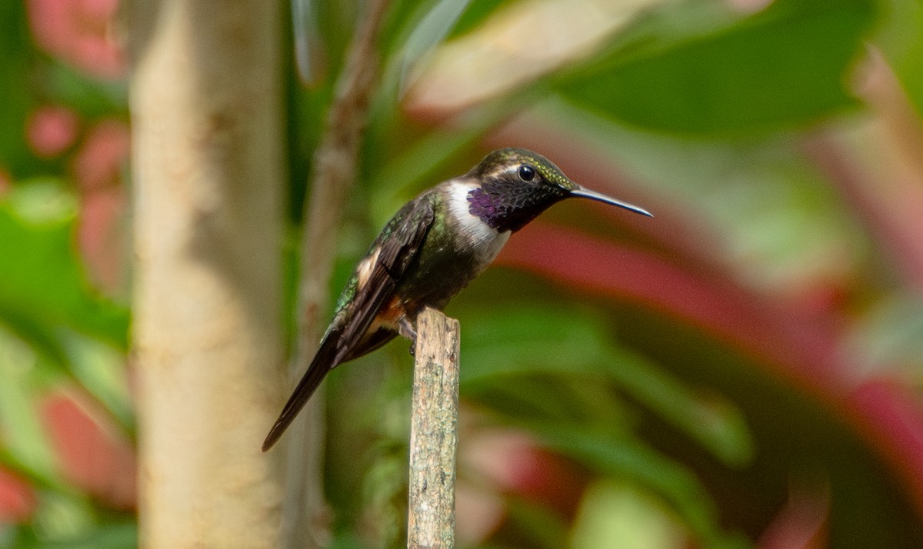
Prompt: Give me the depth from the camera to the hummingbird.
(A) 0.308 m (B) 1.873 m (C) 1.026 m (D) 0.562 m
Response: A

